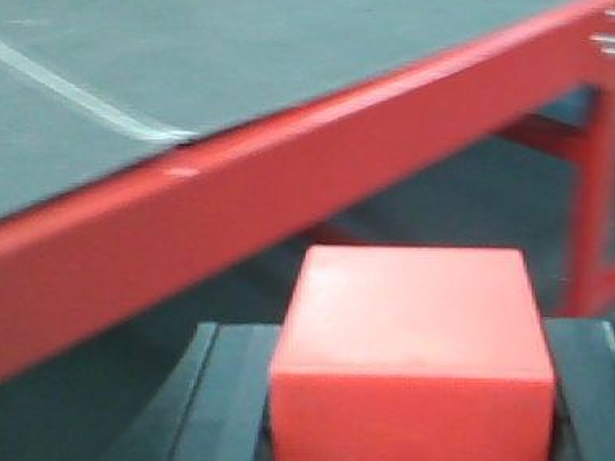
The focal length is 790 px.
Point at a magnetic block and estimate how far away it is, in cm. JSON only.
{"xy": [409, 418], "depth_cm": 9.6}
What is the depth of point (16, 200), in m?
0.57
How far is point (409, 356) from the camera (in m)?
0.10
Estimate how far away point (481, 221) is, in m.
1.93
